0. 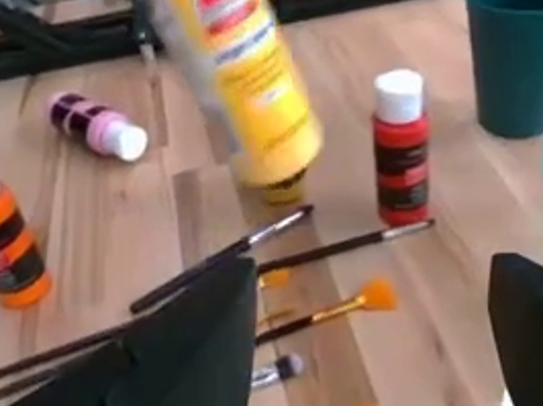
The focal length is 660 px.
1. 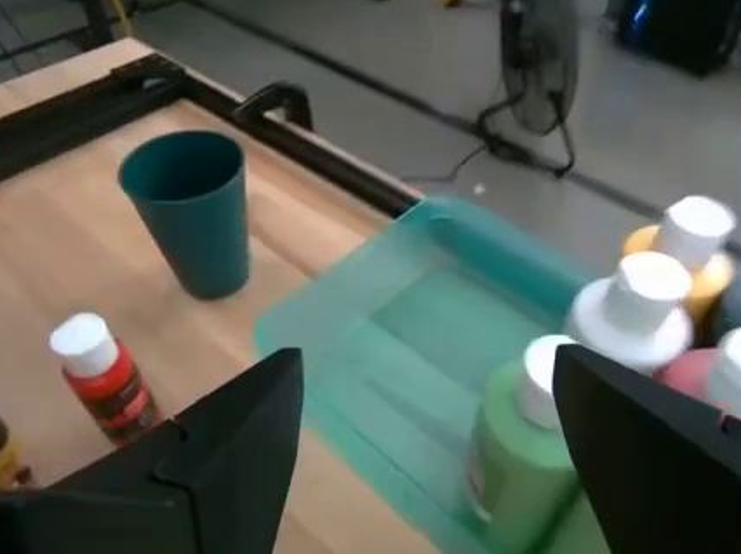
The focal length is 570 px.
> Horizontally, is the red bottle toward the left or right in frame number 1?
Left.
